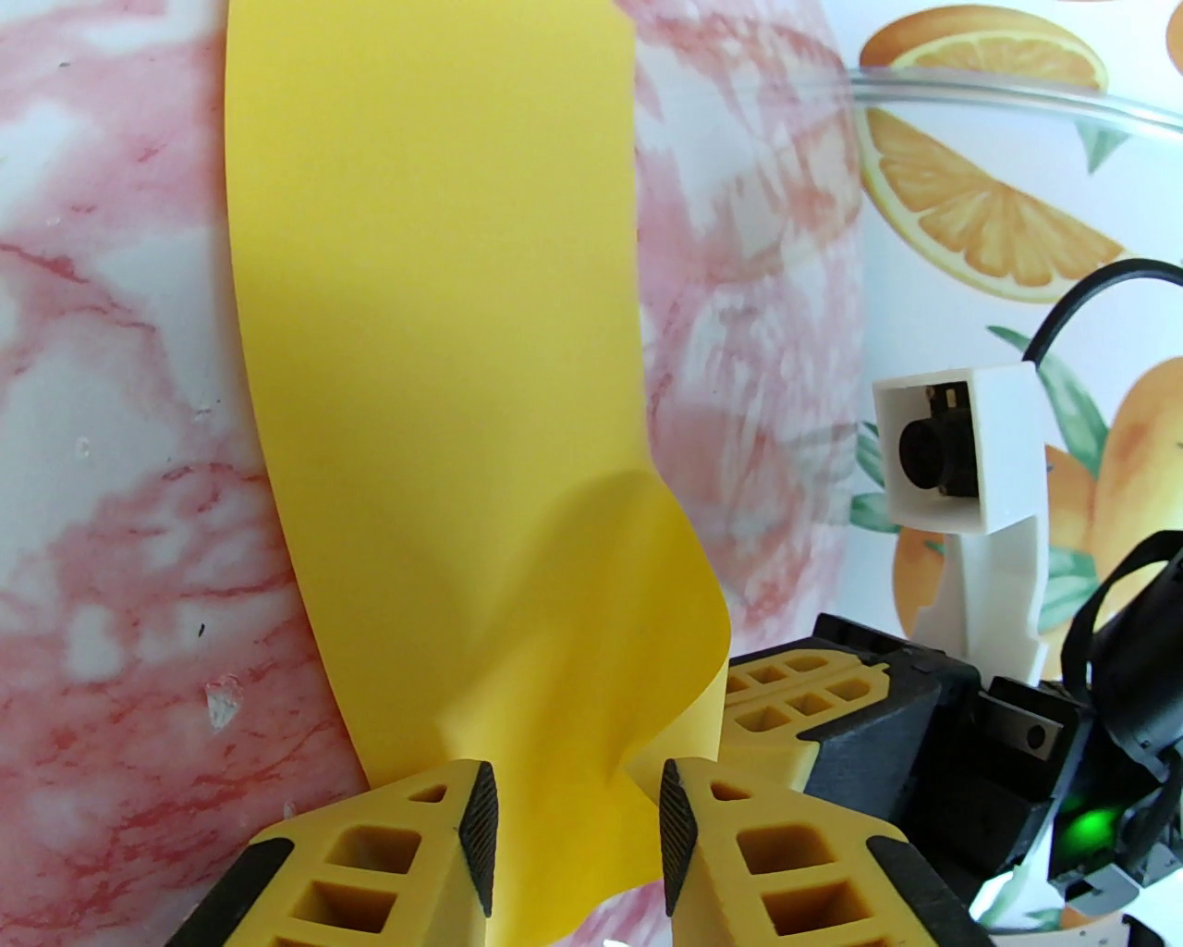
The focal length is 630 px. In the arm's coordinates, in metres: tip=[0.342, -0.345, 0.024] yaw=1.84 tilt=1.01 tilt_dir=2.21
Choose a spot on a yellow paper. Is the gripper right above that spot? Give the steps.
Yellow paper: pixel (511, 593)
Going straight down, the gripper lands at: (475, 739)
Error right in the picture ≈ 0.012 m
Error up in the picture ≈ 0.024 m
Picture right, in the arm's axes = (cos(yaw), sin(yaw)) = (cos(1.84), sin(1.84)) = (-0.266, 0.964)
Picture up, in the arm's axes = (-sin(yaw), cos(yaw)) = (-0.964, -0.266)
Move = error right × picture right + error up × picture up = 0.012 × (-0.266, 0.964) + 0.024 × (-0.964, -0.266) = (-0.026, 0.005) m
Target = tip + move = (0.342, -0.345) + (-0.026, 0.005) = (0.316, -0.340) m
Distance to move = √((-0.026)² + 0.005²) = 0.026 m
Lined up (within 0.02 m)? 0.026 ≥ 0.02, so no
